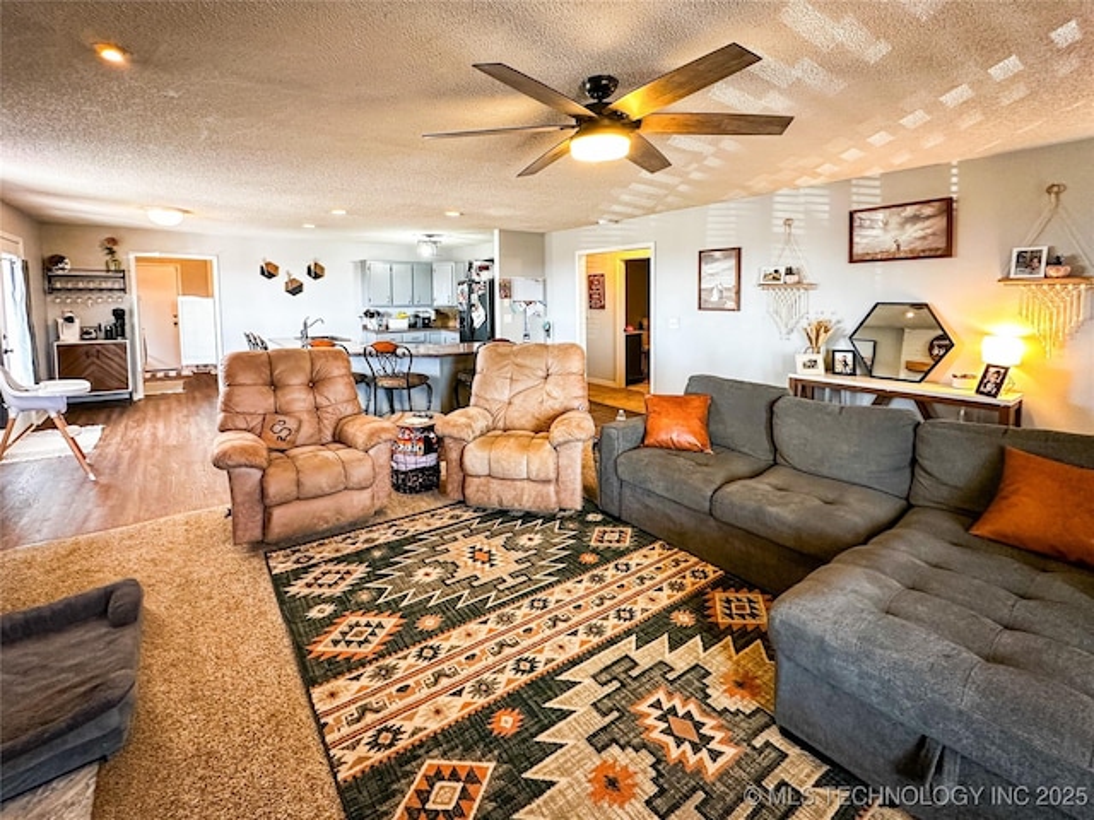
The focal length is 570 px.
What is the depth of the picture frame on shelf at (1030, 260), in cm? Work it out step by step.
Endpoints: (1010, 262), (1047, 262)
Actual span ≈ 25.0 cm
Span in pixels = 1047 - 1010 = 37 px
Distance = focal length * actual span / span in pixels = 570 * 25.0 / 37 = 385.1 cm
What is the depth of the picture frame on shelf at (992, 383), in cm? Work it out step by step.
Endpoints: (997, 365), (985, 396)
Actual span ≈ 23.4 cm
Span in pixels = sqrt((997 - 985)^2 + (396 - 365)^2) = 33 px
Distance = focal length * actual span / span in pixels = 570 * 23.4 / 33 = 404.2 cm
